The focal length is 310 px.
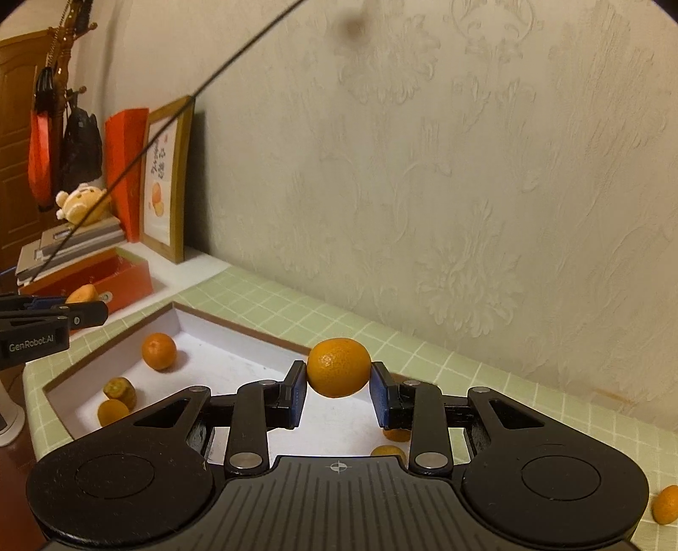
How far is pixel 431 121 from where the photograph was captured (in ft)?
1.021

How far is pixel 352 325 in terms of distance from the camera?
41.3 centimetres

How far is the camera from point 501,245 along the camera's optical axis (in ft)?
1.036

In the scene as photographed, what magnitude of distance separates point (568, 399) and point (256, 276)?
1.668 ft

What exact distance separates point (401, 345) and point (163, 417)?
0.331 m

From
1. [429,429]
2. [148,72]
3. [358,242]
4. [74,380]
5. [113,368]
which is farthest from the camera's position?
[148,72]

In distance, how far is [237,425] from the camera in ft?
0.234

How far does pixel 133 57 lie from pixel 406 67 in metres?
1.028

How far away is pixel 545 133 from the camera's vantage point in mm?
241

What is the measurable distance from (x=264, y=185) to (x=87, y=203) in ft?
2.017

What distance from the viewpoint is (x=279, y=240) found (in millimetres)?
527

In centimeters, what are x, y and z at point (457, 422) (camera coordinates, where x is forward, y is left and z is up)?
(8.7, -3.7, -4.0)

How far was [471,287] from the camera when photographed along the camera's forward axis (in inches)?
14.00

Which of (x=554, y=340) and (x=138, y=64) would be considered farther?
(x=138, y=64)

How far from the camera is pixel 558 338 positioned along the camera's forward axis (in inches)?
11.96

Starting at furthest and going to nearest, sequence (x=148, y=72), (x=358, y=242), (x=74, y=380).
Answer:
(x=148, y=72) > (x=358, y=242) > (x=74, y=380)

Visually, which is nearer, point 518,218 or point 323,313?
point 518,218

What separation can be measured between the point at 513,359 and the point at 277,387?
13.61 inches

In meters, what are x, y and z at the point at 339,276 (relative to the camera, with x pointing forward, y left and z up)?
(0.475, -0.002, 0.025)

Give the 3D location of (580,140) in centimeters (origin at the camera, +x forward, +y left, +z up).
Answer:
(21.9, -24.2, 15.3)

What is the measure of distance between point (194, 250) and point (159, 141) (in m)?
0.278

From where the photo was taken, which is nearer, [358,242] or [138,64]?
[358,242]

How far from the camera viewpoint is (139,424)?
0.067 m
